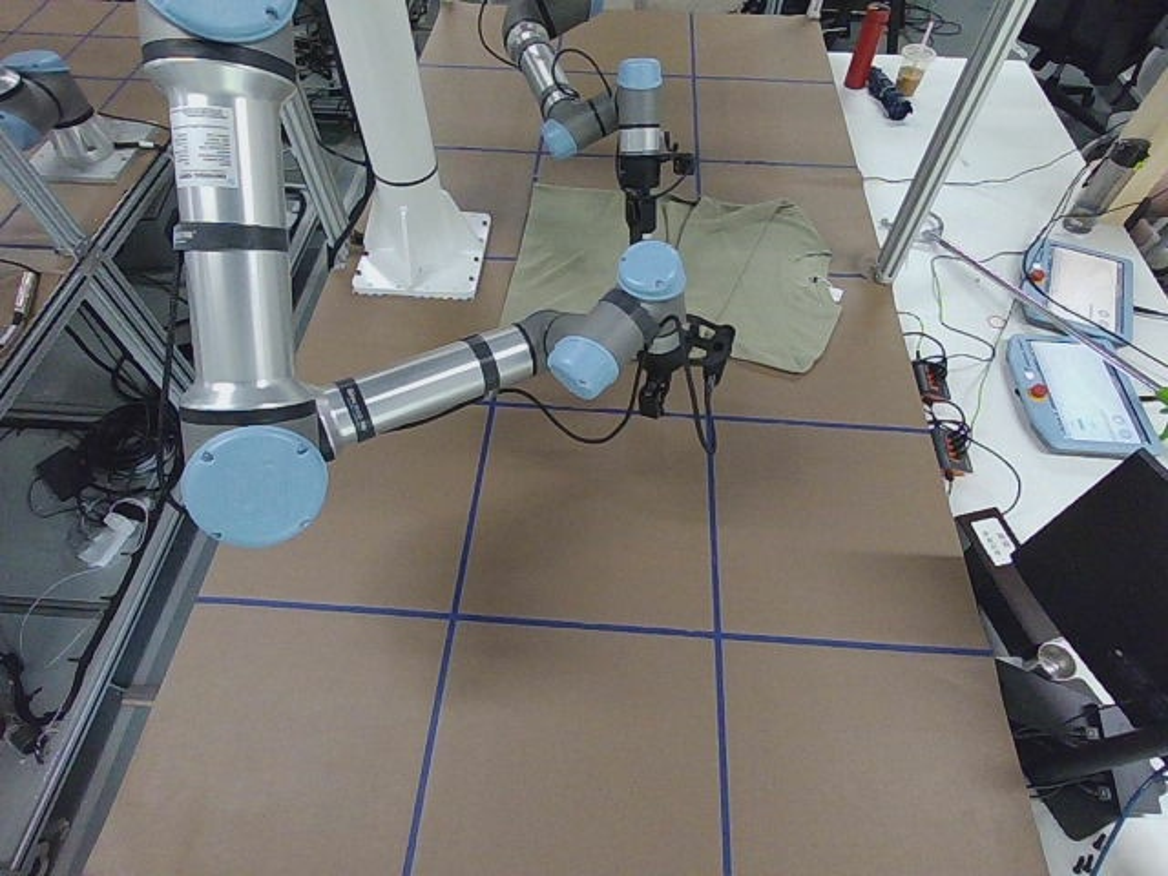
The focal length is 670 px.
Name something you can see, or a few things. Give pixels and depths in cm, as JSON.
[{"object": "iced coffee cup", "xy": [911, 66], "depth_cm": 202.4}, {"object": "aluminium frame post", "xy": [1002, 28], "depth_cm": 102.1}, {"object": "red cylindrical bottle", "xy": [869, 41], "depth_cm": 195.7}, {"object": "black laptop", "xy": [1086, 590], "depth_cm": 89.7}, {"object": "folded dark blue umbrella", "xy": [882, 86], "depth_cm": 202.9}, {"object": "long reacher grabber tool", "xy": [933, 232], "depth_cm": 168.6}]
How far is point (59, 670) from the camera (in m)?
1.679
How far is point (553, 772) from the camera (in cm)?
89.8
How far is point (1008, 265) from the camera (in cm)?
161.7
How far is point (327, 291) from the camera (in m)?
1.409
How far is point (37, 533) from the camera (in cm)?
188.6
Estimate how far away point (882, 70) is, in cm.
211.8
